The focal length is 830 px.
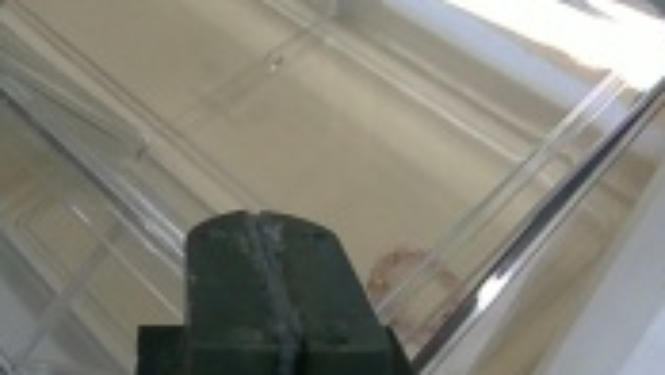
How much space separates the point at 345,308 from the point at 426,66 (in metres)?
0.200

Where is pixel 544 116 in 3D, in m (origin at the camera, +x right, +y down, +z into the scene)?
(0.061, -0.021, 0.265)

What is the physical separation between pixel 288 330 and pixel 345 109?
0.632 ft

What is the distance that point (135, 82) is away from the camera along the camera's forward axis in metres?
0.284

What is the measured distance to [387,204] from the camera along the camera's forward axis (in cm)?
25.0

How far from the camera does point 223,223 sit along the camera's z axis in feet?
0.371

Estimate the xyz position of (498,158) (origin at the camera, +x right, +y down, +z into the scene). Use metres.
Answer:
(0.047, -0.008, 0.257)

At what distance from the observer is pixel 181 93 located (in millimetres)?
280

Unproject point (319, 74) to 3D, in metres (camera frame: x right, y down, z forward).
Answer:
(-0.006, -0.037, 0.281)

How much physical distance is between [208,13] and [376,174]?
9.5 centimetres

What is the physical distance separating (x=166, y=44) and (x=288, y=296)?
0.221 meters

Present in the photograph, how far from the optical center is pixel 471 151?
0.259 m

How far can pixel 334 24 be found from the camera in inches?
11.53

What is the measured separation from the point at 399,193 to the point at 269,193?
3.8cm

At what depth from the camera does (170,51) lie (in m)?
0.292

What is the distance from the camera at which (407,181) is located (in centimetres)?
25.4

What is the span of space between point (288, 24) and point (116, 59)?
0.062 m

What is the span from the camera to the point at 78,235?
1.285 ft
